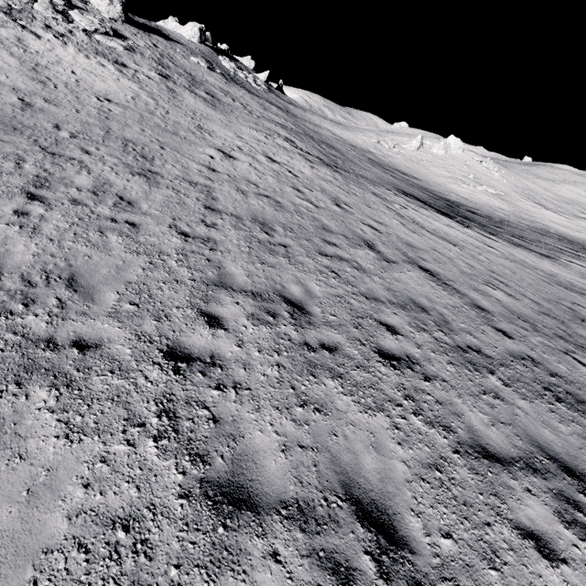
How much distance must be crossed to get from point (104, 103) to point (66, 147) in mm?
7475

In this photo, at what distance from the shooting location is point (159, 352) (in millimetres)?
4668

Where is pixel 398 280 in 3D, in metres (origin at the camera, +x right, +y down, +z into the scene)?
(3.37, -0.39, 9.33)

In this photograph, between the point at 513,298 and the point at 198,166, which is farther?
the point at 198,166

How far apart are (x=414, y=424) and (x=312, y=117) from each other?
2074 inches

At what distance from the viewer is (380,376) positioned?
18.5ft

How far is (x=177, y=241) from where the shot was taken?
7434 mm

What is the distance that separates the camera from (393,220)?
1509 centimetres

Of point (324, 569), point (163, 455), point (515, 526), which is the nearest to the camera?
point (324, 569)

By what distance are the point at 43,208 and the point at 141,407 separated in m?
6.03

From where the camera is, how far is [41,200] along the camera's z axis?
23.4 ft

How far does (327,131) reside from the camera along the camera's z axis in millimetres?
42062

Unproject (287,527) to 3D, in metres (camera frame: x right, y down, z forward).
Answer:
(-0.07, 2.64, 3.29)

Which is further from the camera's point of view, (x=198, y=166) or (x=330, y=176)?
(x=330, y=176)

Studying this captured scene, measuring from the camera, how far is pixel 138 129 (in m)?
13.8

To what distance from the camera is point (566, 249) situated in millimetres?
25328

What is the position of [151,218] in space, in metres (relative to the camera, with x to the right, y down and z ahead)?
(-3.85, -2.03, 7.98)

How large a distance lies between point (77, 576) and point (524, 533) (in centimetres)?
529

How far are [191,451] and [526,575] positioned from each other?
171 inches

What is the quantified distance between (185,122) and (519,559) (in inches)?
843

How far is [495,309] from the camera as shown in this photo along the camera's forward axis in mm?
9695

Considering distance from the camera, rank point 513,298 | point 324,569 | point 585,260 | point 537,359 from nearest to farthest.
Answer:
point 324,569, point 537,359, point 513,298, point 585,260

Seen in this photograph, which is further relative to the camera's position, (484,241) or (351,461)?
(484,241)
